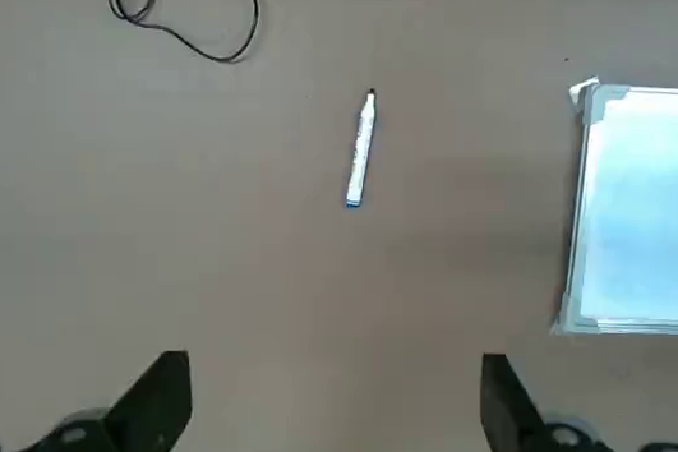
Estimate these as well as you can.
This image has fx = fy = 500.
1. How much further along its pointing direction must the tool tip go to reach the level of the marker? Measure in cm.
41.9 cm
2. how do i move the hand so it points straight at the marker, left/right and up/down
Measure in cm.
right by 0.7 cm, up by 9.9 cm
